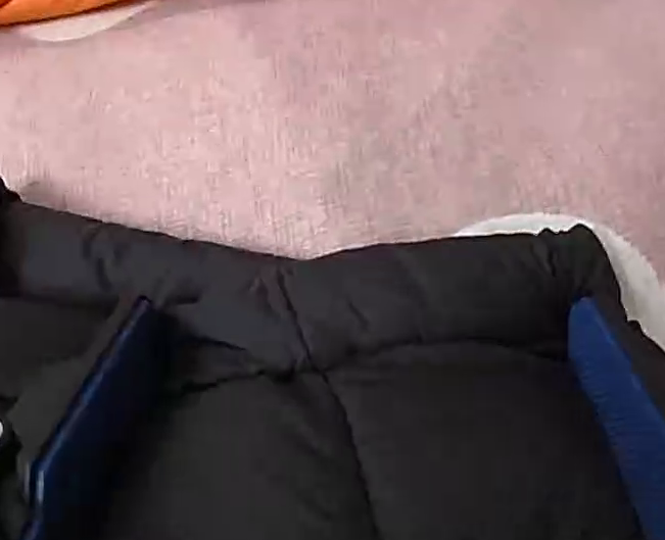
Q1. Is the surface at x=373, y=522 further back in the scene than the surface at x=611, y=202? Answer yes or no.
A1. No.

Q2. depth from camera for the surface at x=114, y=449
I need it in cm.
A2. 9.0

Q3. So how far is the surface at x=611, y=202 from the surface at x=276, y=136 (cm)?
A3. 7.3

Q4. Depth estimate for the surface at x=266, y=182, please. I need it in cm.
A4. 13.0

